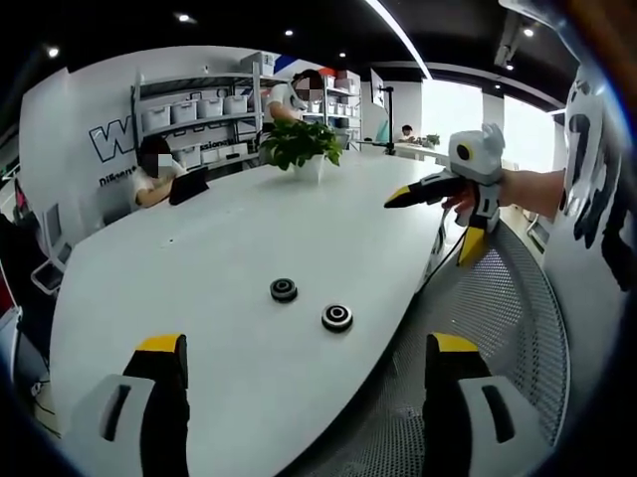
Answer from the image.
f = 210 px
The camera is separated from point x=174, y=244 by 0.496 meters.
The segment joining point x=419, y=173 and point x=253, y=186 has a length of 0.964 meters.
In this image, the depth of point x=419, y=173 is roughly 1.131 meters.
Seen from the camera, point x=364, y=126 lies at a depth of 4.827 meters.
